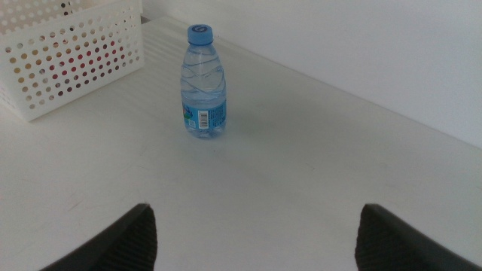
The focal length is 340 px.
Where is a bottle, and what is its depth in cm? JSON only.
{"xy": [202, 83], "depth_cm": 45.6}
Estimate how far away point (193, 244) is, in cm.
39.5
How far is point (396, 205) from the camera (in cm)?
44.7
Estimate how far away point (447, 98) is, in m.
0.539
